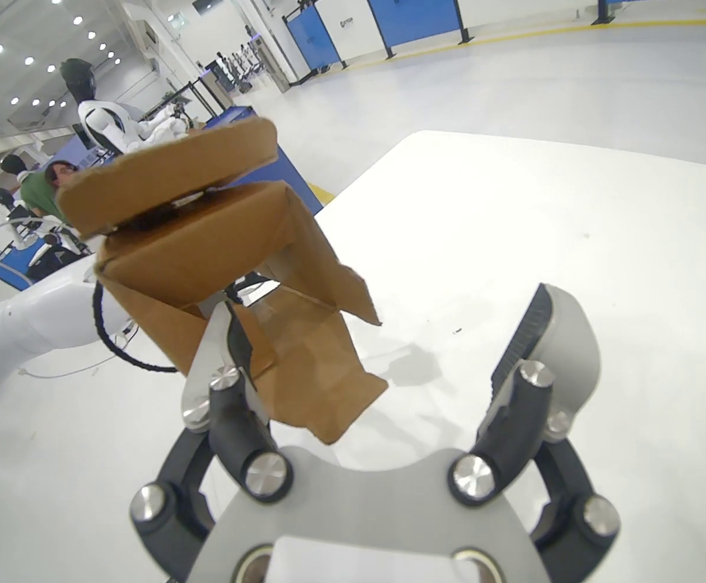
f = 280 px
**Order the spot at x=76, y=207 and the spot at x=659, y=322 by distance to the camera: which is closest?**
spot at x=76, y=207

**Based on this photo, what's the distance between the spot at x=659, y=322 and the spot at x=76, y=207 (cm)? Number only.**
43.0

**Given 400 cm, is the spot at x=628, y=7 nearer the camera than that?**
Yes.

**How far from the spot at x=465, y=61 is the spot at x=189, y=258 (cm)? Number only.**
361.6

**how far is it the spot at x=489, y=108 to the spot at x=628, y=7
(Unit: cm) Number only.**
173.3

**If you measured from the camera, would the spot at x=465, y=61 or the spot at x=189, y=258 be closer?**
spot at x=189, y=258

